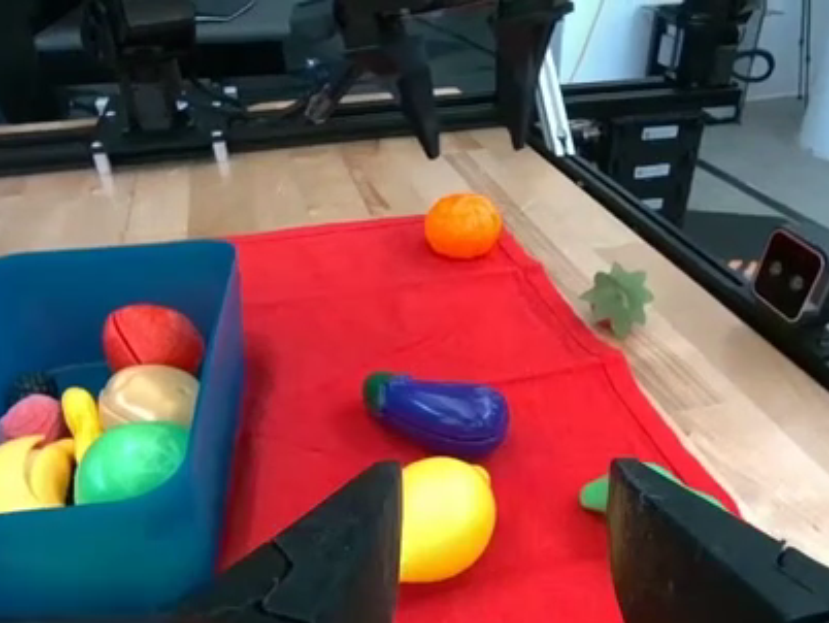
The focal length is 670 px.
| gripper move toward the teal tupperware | 5.9 in to the left / 2.9 in down / 3.1 in forward. |
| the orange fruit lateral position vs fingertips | 0.1 in to the left. |
